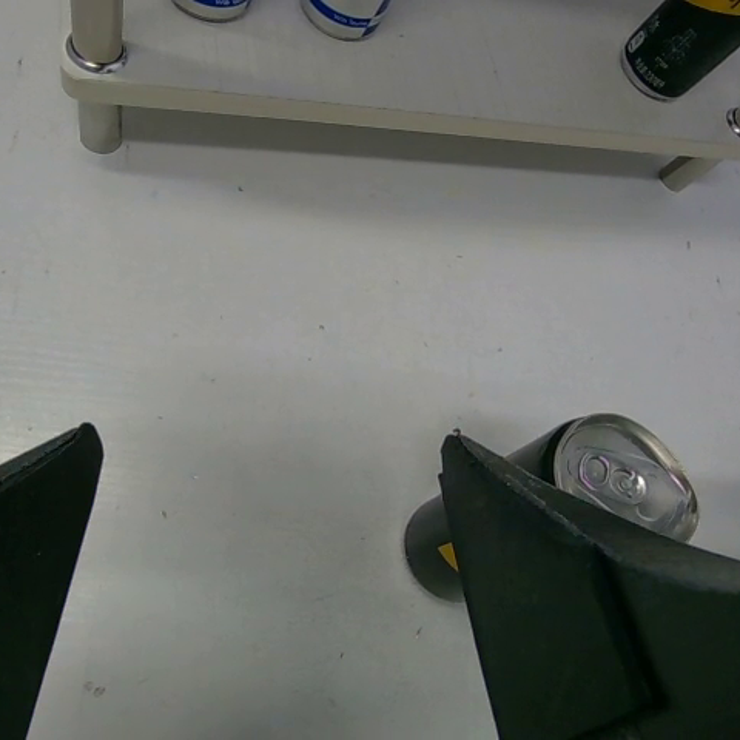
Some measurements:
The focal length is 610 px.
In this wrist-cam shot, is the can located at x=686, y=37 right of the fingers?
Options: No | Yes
Yes
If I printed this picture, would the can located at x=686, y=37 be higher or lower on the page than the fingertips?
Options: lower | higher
higher
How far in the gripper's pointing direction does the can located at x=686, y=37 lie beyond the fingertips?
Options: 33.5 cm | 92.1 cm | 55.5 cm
33.5 cm
